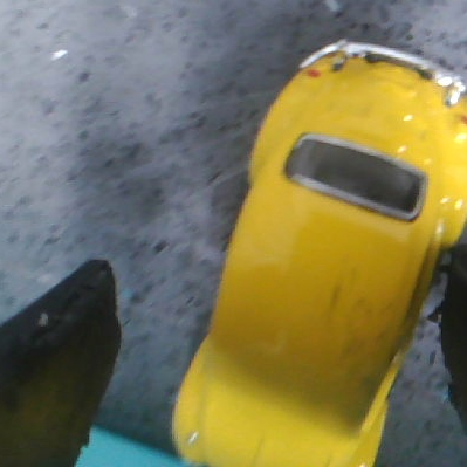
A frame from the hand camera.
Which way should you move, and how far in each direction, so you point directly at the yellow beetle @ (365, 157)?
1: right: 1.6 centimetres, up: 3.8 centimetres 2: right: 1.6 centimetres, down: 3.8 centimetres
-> 1
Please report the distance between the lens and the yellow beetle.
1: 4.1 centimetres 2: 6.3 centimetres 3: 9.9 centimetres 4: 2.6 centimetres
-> 3
